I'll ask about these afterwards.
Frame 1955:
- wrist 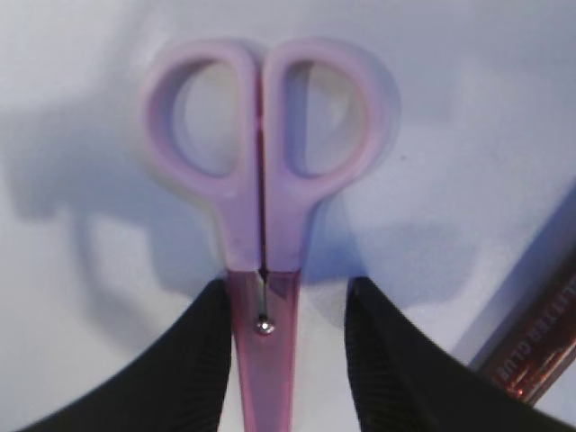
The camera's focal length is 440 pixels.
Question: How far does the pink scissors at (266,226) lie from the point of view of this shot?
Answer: Roughly 10.8 centimeters.

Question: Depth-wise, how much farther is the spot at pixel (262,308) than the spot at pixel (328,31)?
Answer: Roughly 2.4 centimeters.

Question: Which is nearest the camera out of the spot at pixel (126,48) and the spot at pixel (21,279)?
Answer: The spot at pixel (126,48).

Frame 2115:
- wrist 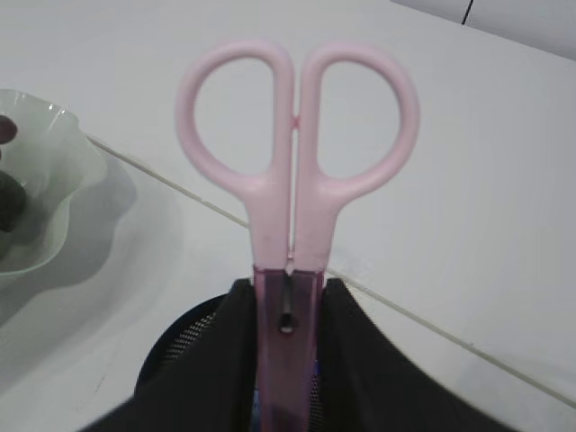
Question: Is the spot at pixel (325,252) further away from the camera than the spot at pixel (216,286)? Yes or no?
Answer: No.

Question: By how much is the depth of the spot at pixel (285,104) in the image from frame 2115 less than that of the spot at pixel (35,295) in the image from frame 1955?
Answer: 3.2 centimeters.

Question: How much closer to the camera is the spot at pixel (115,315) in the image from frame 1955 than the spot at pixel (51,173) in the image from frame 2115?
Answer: 20.2 centimeters.

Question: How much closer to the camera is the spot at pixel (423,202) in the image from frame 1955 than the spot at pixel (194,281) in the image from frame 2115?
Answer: 19.2 centimeters.

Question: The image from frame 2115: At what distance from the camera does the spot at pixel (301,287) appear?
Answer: Roughly 10.5 centimeters.

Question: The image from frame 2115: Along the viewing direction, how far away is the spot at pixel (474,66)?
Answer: Roughly 59.6 centimeters.

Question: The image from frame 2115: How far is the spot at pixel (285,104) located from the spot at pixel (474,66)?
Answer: Roughly 58.2 centimeters.

